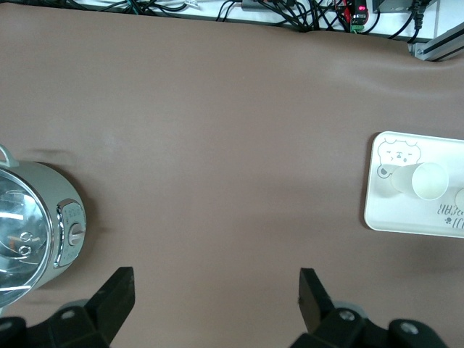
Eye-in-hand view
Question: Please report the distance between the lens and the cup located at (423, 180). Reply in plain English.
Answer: The distance between the lens and the cup located at (423, 180) is 55 centimetres.

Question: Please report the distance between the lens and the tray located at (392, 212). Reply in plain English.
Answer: The distance between the lens and the tray located at (392, 212) is 63 centimetres.

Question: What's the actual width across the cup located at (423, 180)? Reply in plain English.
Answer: To fit around the cup located at (423, 180), the fingers should spread 7 centimetres.

